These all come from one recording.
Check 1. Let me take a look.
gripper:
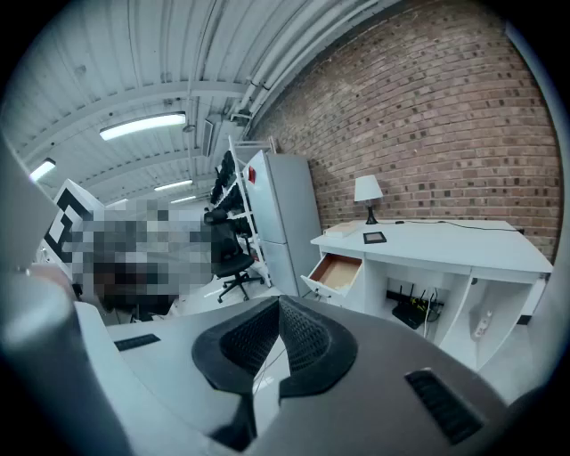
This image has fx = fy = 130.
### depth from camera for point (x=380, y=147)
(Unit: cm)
82.2

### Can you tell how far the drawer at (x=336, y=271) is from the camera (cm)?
88.1

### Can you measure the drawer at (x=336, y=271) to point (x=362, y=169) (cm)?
86.9

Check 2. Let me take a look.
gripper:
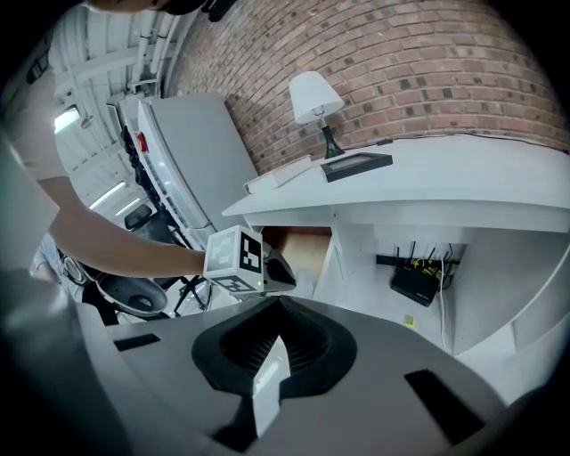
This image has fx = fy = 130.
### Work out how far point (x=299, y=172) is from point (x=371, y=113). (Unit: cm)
47.1

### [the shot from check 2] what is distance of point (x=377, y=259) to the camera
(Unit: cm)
78.3

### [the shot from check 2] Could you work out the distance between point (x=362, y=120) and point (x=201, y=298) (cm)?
195.1

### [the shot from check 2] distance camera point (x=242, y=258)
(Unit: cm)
16.8

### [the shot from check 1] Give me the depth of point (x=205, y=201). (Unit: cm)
450.3

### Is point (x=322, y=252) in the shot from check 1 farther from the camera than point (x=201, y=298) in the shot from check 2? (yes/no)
no

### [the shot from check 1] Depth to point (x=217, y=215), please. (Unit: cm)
186.6

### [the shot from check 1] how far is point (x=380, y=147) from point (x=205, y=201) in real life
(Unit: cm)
517.9

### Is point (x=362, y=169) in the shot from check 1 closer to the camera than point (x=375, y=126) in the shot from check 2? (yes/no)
no

